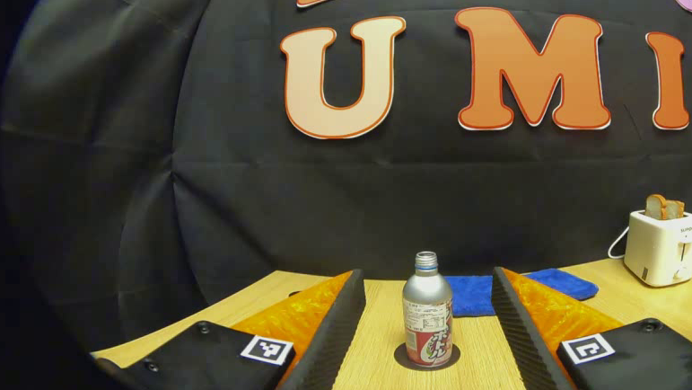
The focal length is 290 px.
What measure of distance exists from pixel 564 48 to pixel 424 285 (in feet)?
2.053

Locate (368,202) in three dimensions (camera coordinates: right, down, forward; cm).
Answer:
(4.8, 1.9, 62.5)

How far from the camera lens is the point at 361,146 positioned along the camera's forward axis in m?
0.609

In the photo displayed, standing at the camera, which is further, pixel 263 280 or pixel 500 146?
pixel 263 280

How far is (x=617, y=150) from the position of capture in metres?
0.431

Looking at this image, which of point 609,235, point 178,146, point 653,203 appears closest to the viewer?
point 653,203

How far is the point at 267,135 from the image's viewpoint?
677 mm

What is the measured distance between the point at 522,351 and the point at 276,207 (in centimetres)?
66.1

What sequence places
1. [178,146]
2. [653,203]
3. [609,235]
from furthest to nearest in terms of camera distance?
[178,146]
[609,235]
[653,203]

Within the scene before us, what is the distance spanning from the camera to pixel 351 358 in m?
0.375

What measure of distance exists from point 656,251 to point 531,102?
47.9 centimetres

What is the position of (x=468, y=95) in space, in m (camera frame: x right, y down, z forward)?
(0.246, -0.232, 0.518)

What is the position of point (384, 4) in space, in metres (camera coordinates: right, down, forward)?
(0.061, -0.509, 0.538)

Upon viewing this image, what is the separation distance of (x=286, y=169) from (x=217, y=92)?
1.096 feet

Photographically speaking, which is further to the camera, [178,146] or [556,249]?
[178,146]

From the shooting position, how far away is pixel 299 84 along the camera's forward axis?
2.089 feet

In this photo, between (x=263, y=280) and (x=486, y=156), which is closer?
(x=486, y=156)

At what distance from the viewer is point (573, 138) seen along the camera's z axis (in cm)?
46.2

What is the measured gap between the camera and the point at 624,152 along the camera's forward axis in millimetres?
425

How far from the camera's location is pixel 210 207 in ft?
2.438

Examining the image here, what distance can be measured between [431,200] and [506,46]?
423 mm

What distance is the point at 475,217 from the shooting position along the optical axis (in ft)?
1.848

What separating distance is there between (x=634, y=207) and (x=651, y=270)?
0.695 ft
